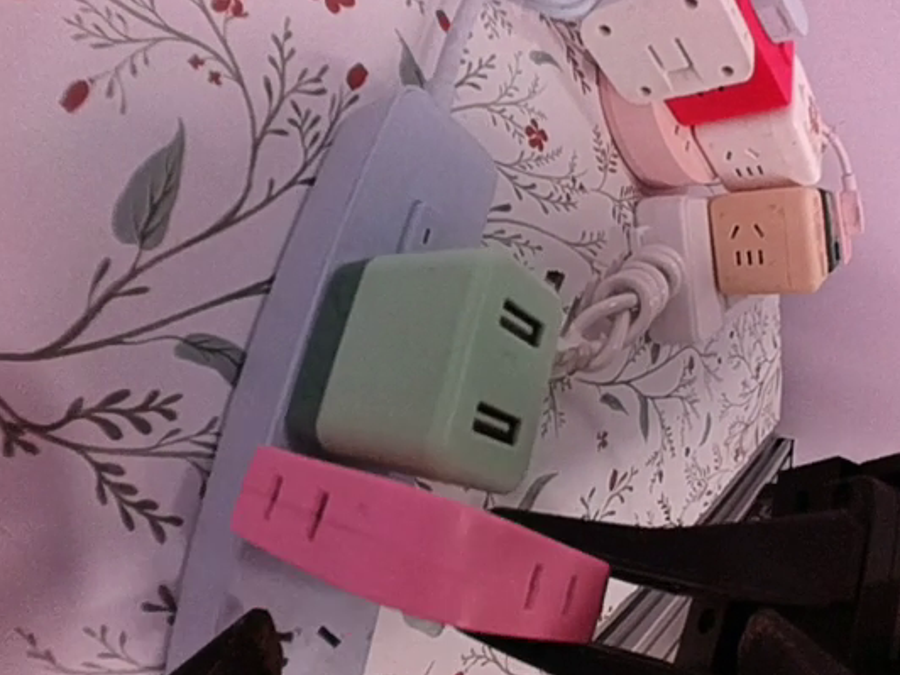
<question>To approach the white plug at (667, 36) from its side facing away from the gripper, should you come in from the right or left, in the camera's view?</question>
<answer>Right.</answer>
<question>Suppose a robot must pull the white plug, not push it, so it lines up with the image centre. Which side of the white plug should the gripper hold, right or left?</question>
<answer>Left.</answer>
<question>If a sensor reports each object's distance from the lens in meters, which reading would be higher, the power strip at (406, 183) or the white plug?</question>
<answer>The white plug.</answer>
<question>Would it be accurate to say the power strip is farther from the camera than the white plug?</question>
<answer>No.</answer>
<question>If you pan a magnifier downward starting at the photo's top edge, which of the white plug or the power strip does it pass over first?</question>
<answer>The white plug.</answer>
